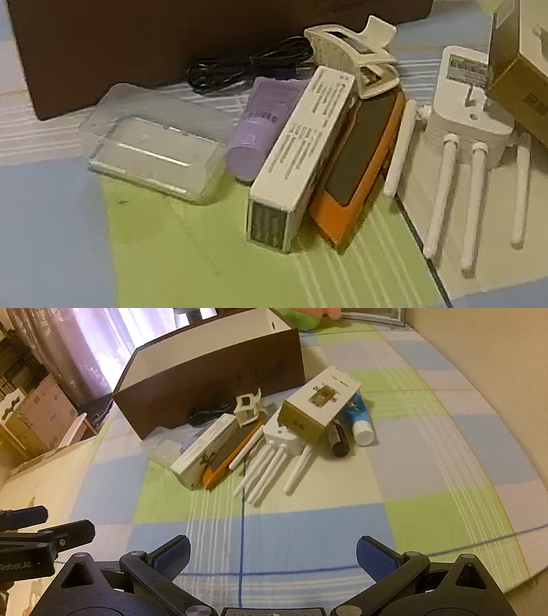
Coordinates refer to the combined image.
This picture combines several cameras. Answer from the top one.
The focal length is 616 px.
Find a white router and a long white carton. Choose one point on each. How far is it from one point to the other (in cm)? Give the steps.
White router: at (471, 119), depth ≈ 37.4 cm
Long white carton: at (300, 161), depth ≈ 34.2 cm
Gap across the image ≈ 12.0 cm
Depth gap = 37.4 − 34.2 = 3.2 cm
Distance = √(gap across the image² + depth gap²) = √(12.0² + 3.2²) = 12.4 cm
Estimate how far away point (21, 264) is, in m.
0.335
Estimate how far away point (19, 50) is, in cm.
36.5
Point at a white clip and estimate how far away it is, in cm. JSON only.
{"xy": [349, 50], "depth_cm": 41.1}
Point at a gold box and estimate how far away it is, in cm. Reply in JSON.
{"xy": [534, 79], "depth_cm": 33.8}
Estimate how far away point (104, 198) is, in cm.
37.0
